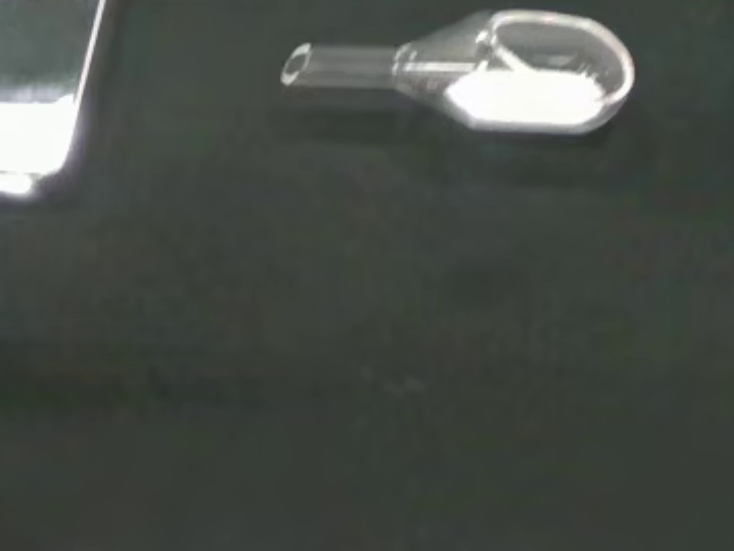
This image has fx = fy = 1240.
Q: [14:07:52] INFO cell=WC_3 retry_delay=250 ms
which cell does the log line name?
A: WC_3
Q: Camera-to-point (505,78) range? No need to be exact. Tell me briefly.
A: Close to 15 inches.
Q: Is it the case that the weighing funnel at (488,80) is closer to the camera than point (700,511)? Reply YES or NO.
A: NO.
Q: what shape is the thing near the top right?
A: wide rounded body with a narrow tubular neck
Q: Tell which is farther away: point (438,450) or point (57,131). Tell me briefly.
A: Farther: point (57,131)
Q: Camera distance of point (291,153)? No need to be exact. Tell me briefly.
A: Somewhere near 15 inches.
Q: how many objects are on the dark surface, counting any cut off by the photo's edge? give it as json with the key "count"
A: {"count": 2}
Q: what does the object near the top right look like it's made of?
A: clear glass, by the look of it
